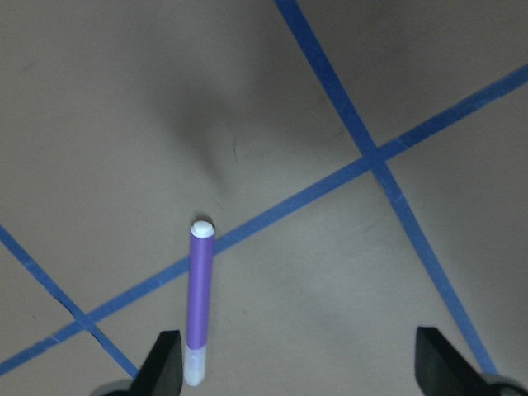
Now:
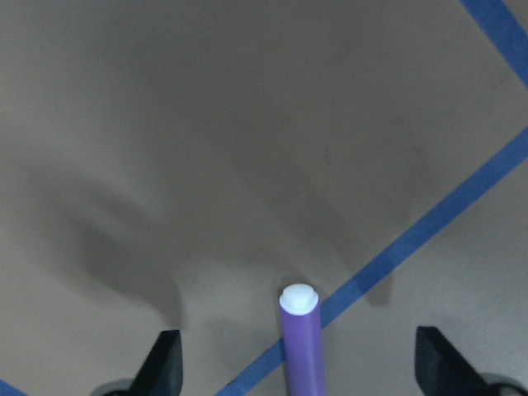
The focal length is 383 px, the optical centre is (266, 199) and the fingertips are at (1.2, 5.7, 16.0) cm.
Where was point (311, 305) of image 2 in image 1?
[208, 234]
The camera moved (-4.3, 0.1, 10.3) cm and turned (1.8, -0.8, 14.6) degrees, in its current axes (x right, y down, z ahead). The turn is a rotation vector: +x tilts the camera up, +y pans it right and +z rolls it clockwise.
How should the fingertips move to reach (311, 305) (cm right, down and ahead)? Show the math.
In image 1: (208, 234)
Lens distortion: small
Without the rotation = (208, 234) rotated by (-1.8, 0.8, -14.6) degrees = (225, 259)
Shift in x = 225 - 311 = -86 px
Pixels from centre = 225 - 266 = -41 px
Depth = (focal length · move right - pixels from centre · move ahead) / shift = (383 · (-4.3) - (-41) · 10.3) / (-86) = (-1646.9 - (-422.3)) / (-86) = -1224.6 / (-86) = 14.2 cm
Right of the camera = (x - centre x) · depth / focal length = (311 - 266) · 14.2 / 383 = 1.7 cm
Down from the camera = (y - centre y) · depth / focal length = (305 - 199) · 14.2 / 383 = 3.9 cm
From the fingertips = (right, down, depth) - fingertips = (1.7, 3.9, 14.2) - (1.2, 5.7, 16.0) = (0.5, -1.8, -1.8) cm
Would the fingertips close on that exact spot? no
